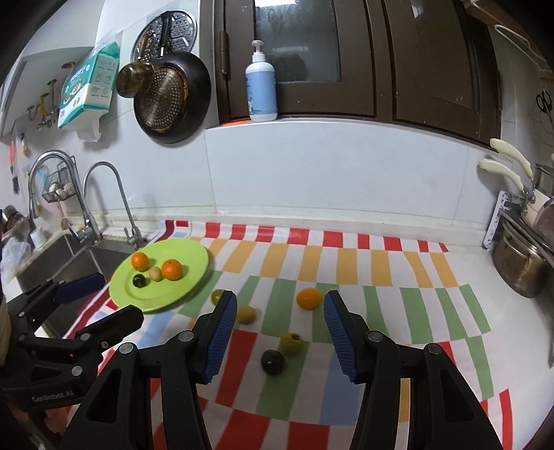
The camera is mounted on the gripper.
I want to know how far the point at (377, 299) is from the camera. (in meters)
In this image, the depth of the point at (377, 299) is roughly 0.304 m.
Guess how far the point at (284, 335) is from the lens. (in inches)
From the viewpoint of this photo, the point at (284, 335) is 9.4 in away.
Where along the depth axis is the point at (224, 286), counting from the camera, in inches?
Along the camera's viewing axis, the point at (224, 286) is 13.8 in out.
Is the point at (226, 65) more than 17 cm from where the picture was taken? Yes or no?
Yes.
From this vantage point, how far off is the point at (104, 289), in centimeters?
The distance from the camera to the point at (104, 289) is 33.1 cm.
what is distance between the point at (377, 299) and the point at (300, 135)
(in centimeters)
From the point at (377, 299) to the point at (300, 135) it is 32.7 cm.
